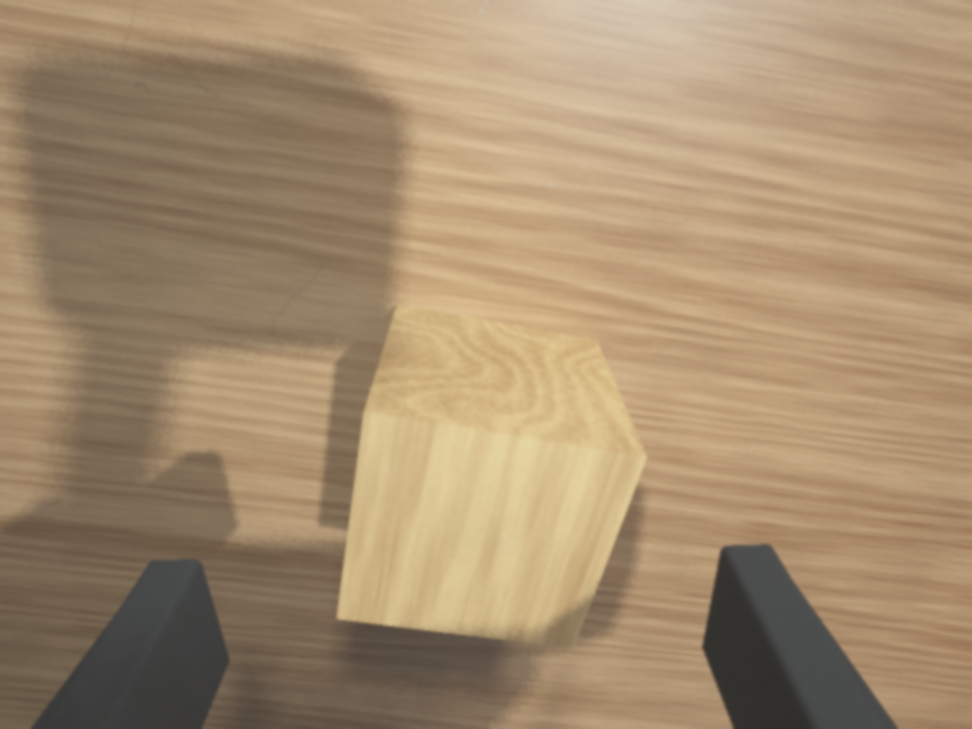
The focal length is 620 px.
right of the claw: the surface at (816, 368)?
Yes

From the fingertips, how far forward (along the gripper axis) is the cube at pixel (486, 480)?
~0.011 m

how do i move the hand so it points straight at the cube at pixel (486, 480), left/right and up/down
0.003 m right and 0.013 m up

Lateral shift needed to align the end effector with the surface at (175, 245)?
0.054 m left

